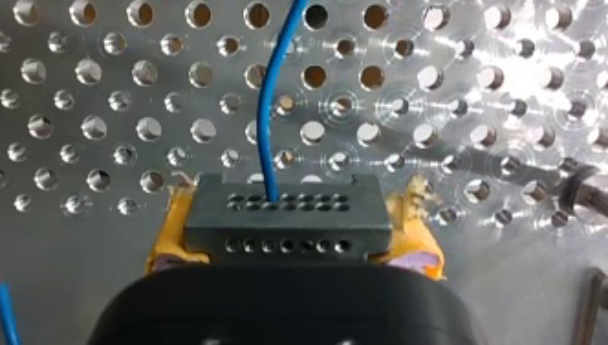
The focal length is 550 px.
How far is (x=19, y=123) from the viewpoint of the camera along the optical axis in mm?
199

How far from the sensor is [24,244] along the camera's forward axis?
212 mm

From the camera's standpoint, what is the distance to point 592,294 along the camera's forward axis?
0.213m

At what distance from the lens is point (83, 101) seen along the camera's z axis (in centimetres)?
19.6

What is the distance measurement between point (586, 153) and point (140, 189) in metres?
0.162

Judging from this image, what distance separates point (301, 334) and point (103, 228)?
15.5 cm

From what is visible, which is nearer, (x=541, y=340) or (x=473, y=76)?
(x=473, y=76)

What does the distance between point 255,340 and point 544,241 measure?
0.165m

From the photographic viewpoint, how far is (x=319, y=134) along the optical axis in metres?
0.198

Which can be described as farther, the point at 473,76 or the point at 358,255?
the point at 473,76

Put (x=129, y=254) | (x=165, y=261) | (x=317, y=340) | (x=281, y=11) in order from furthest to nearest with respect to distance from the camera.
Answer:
(x=129, y=254) > (x=281, y=11) > (x=165, y=261) > (x=317, y=340)

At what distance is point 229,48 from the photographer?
19.1 centimetres

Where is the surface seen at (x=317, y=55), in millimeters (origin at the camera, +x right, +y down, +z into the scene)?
(5, -40, 190)

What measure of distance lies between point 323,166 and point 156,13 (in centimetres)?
7.9

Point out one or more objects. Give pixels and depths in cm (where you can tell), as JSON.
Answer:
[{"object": "connector", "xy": [284, 211], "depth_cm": 11.4}, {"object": "worktop", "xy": [37, 87], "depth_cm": 19.5}, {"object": "blue cable", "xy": [266, 105]}]

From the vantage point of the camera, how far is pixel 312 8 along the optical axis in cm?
18.6

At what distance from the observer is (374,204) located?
11.7cm

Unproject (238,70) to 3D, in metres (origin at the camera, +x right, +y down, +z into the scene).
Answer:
(-0.023, -0.036, 0.192)
